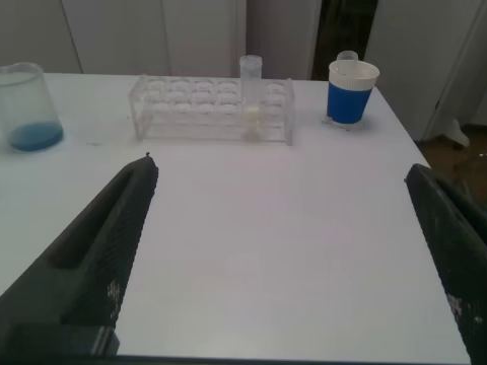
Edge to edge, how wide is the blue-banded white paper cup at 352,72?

Best guess: 66 millimetres.

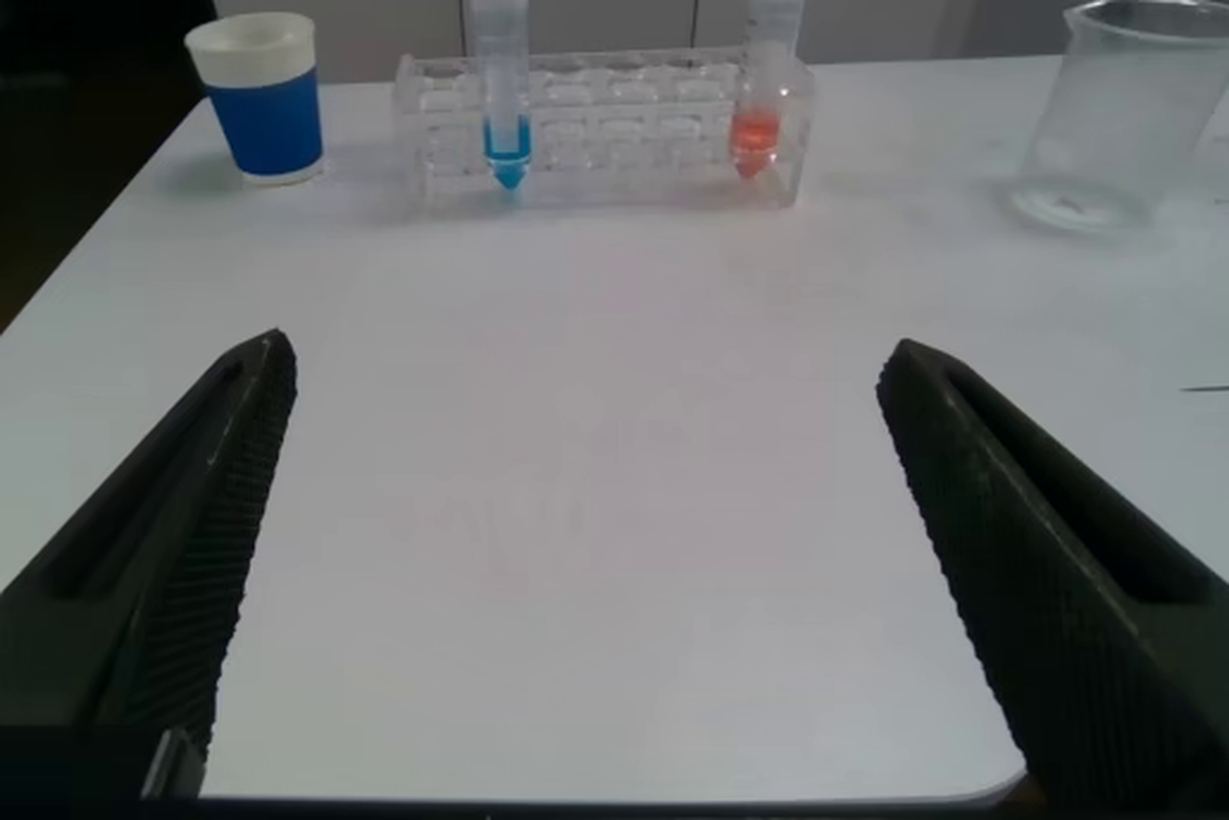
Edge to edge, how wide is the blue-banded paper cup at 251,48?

Best guess: 61 millimetres.

